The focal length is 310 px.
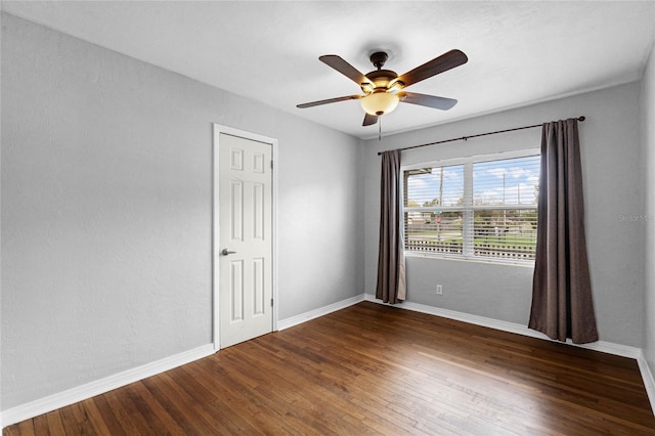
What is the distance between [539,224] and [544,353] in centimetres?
127

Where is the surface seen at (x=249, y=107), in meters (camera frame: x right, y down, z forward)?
(-0.83, -1.17, 3.29)

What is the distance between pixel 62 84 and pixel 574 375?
14.7 ft

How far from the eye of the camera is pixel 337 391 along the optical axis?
7.57ft

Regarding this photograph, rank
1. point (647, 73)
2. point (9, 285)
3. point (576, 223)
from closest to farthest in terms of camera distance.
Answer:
1. point (9, 285)
2. point (647, 73)
3. point (576, 223)

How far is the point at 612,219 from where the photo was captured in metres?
2.92

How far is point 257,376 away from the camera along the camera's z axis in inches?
99.8

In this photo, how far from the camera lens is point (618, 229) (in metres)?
2.89

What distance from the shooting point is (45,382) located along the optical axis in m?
2.06

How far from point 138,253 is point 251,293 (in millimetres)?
1212

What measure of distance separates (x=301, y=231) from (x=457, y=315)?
7.38ft

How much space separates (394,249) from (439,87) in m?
2.18

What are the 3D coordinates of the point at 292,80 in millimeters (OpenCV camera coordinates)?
(-324, -1263, 2834)

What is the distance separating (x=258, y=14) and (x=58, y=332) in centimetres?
250

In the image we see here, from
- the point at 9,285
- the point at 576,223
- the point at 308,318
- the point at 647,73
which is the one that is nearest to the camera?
the point at 9,285

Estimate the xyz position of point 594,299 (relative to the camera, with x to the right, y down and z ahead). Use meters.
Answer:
(2.58, 0.79, 2.99)

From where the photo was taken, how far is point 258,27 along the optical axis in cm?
206

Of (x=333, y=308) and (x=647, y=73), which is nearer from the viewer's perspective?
(x=647, y=73)

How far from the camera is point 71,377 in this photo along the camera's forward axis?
2.17 m

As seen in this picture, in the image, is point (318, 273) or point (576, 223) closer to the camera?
point (576, 223)

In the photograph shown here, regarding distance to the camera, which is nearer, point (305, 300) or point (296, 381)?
point (296, 381)

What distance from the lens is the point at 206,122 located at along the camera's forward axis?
2.93m

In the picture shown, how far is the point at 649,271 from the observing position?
243 cm
